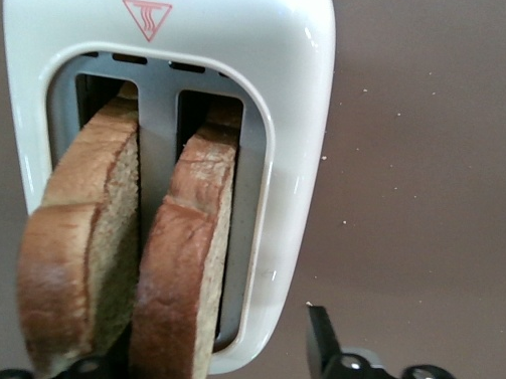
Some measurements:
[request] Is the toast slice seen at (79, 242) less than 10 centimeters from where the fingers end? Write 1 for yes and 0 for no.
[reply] 1
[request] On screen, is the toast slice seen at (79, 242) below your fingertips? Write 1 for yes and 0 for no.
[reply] 0
